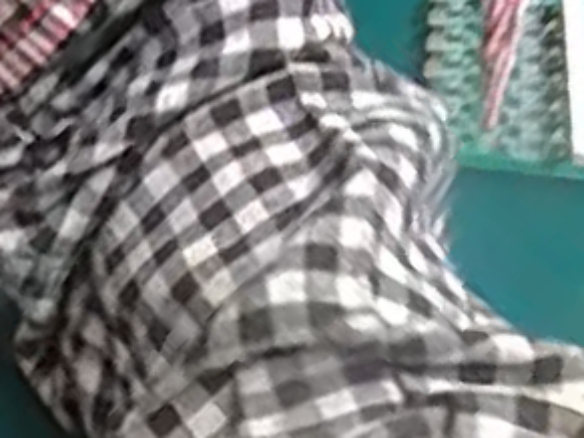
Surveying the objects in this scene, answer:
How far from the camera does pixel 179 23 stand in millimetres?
287

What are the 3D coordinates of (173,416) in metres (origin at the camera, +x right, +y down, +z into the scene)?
(-0.021, 0.036, 0.232)

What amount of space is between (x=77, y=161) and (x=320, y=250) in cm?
7.4

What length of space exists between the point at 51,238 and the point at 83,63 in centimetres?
4.3

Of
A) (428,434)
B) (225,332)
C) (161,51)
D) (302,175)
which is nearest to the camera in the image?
(428,434)

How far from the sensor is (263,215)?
258mm

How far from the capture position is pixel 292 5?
0.28 metres

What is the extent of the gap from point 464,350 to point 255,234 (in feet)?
0.18

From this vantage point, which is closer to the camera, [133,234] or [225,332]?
[225,332]

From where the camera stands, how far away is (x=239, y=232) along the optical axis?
0.848 ft

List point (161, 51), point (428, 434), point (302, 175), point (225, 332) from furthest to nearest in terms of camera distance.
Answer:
point (161, 51), point (302, 175), point (225, 332), point (428, 434)

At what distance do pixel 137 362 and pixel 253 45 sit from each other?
0.07m

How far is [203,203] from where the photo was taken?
0.27 metres

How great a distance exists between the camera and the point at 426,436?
194 millimetres

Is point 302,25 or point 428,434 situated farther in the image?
point 302,25

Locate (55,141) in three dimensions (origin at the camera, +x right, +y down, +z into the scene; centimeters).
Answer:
(-5.7, -1.9, 31.3)

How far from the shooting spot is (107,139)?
27.5 centimetres

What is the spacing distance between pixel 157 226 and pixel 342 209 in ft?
0.18

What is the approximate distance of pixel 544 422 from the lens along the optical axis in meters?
0.20

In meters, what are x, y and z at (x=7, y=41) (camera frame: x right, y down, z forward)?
(-0.060, -0.038, 0.277)

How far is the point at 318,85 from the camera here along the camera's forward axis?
277 millimetres

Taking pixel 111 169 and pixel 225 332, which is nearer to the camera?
pixel 225 332

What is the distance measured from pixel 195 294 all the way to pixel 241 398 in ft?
0.11
